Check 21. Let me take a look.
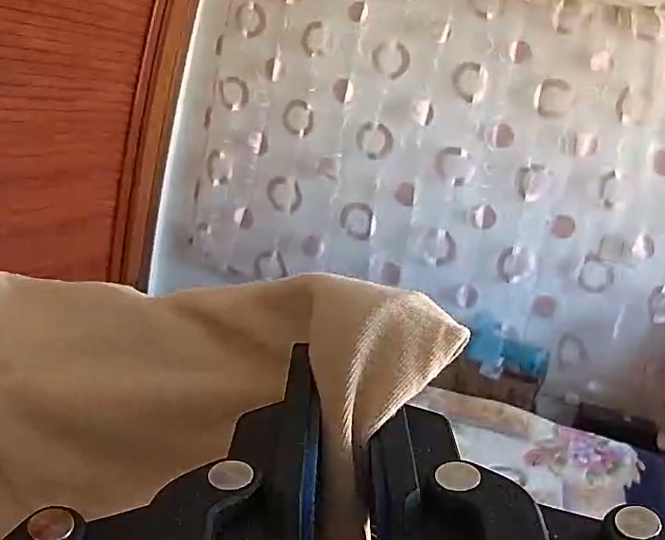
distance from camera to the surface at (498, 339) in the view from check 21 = 2.16 m
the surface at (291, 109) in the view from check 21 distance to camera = 2.32 m
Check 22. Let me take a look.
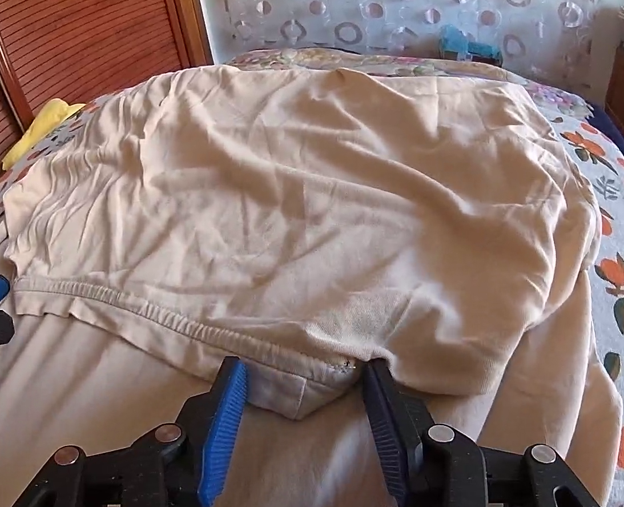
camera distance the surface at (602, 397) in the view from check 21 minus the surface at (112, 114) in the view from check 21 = 0.64 m
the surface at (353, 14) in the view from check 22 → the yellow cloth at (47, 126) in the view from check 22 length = 1.70 m
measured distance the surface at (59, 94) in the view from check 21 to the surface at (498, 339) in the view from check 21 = 1.69 m
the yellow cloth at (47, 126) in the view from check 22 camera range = 0.60 m
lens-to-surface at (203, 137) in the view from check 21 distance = 2.48 m
